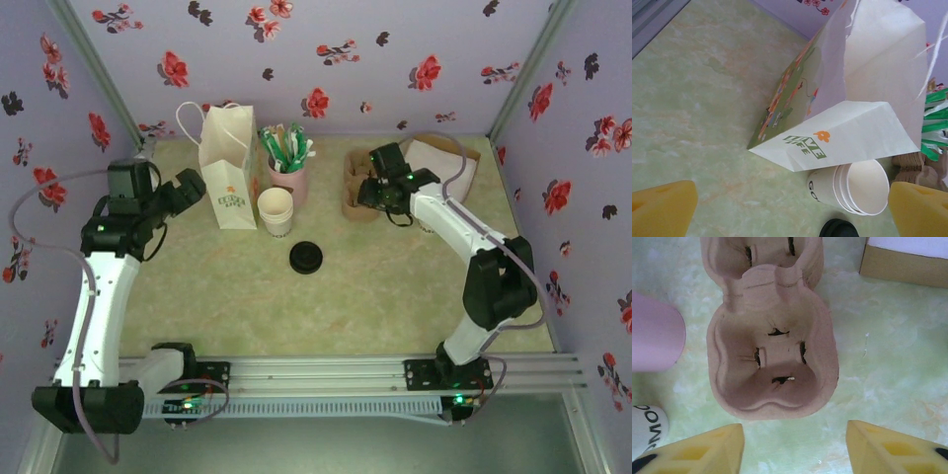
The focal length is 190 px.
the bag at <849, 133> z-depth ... 23.1 cm.
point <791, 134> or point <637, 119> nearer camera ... Point <791, 134>.
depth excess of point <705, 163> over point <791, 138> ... 5.3 cm.
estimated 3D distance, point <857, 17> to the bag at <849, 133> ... 18.3 cm.
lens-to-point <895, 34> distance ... 29.4 cm.
